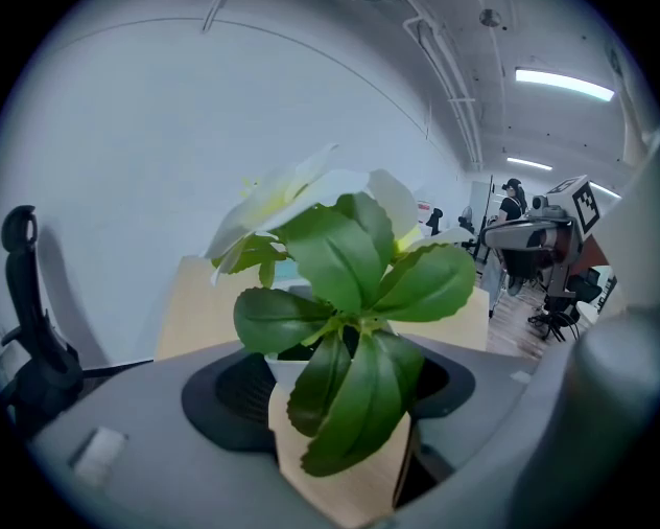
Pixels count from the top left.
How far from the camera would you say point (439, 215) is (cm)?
223.0 centimetres.
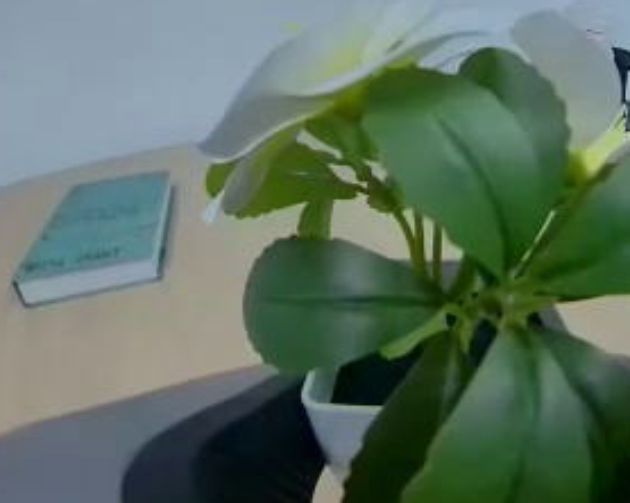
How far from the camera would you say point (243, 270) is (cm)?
38.5 centimetres.
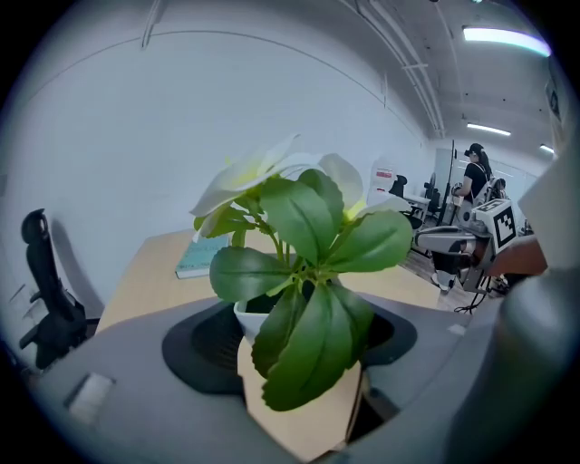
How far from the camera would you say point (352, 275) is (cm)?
40.0 centimetres.
